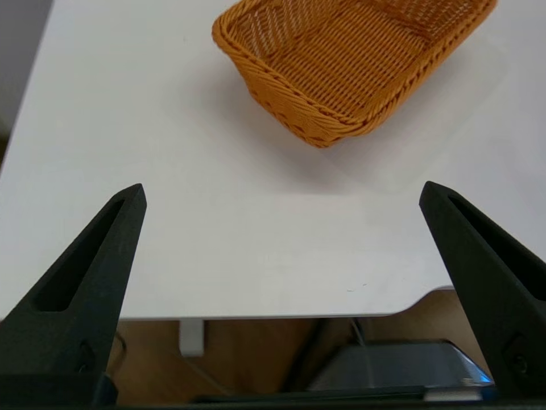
Query: Depth of the surface at (383, 286) from the viewer (centimeters)?
Result: I'd estimate 36.2 cm.
Query: Depth of the surface at (27, 71) minus depth of the surface at (536, 324) (centimeters)?
Result: Looks like 70.2 cm.
Query: Guess how far the orange-tan basket at (347, 63) is from the lens. [centimeters]
Result: I'd estimate 45.9 cm.
Query: Which is the far one, the surface at (437, 135) or the surface at (214, 189)?
Result: Looks like the surface at (437, 135).
Query: Could you estimate how far the surface at (3, 197) is from the camera (centimeters)?
Result: 35.2 cm, roughly.
Query: Compute the depth of the surface at (439, 155) in camera coordinates. [centimeters]
Result: 43.2 cm from the camera.
